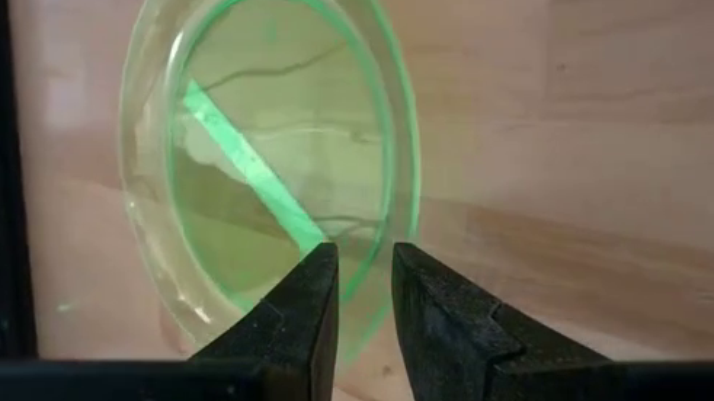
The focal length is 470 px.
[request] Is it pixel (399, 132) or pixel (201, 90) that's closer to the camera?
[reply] Pixel (399, 132).
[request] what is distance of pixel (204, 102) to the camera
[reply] Roughly 18.9 cm.
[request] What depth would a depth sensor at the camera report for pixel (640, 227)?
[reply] Roughly 9.9 cm.
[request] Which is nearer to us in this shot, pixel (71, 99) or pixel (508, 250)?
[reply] Pixel (508, 250).
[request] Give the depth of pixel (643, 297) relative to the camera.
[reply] Roughly 10.0 cm.
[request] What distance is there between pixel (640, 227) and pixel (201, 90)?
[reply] Roughly 16.0 cm.
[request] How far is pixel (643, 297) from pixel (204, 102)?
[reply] Roughly 16.2 cm.
